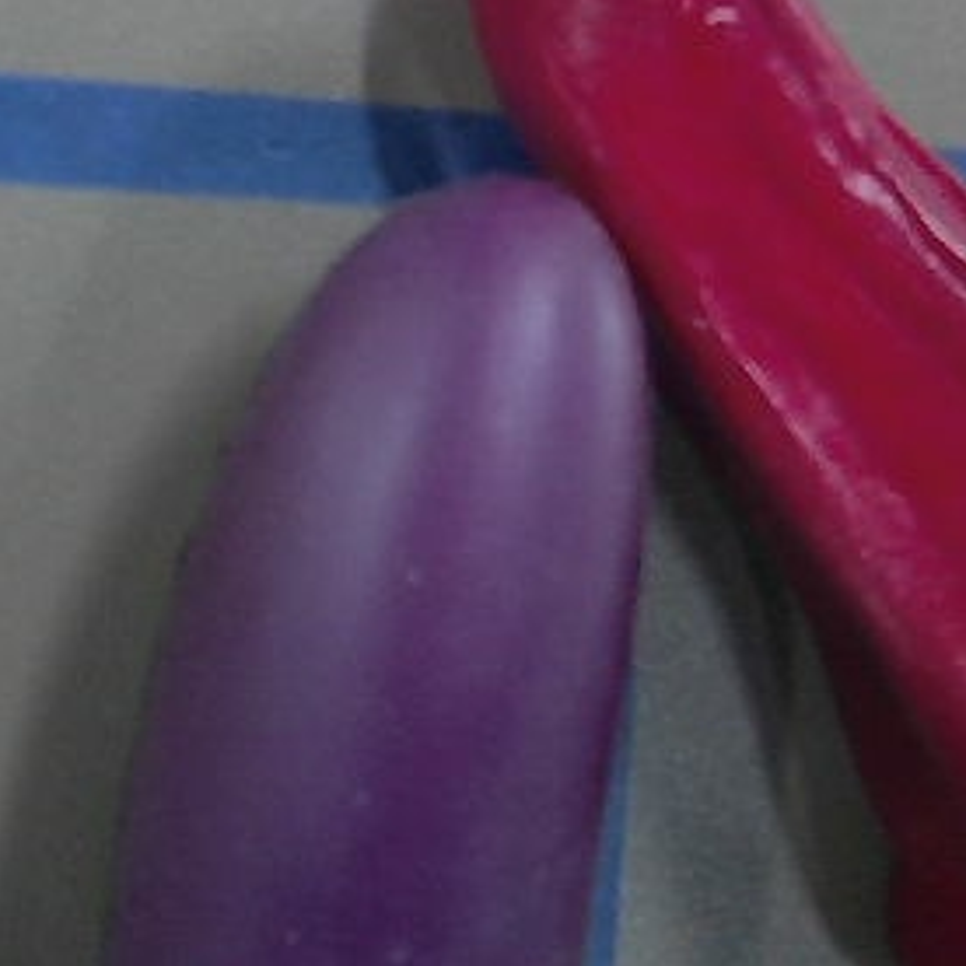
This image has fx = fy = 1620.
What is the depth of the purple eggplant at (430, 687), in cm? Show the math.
Actual size ~ 3.9 cm
Endpoints: (162, 653), (617, 711)
Apparent size = sqrt((617 - 162)**2 + (711 - 653)**2) = 459 px
Depth = focal length * actual size / apparent size = 1620 * 3.9 / 459 = 13.8 cm
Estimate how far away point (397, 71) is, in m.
0.158
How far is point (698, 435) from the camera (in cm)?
16.3
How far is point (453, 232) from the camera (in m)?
0.139
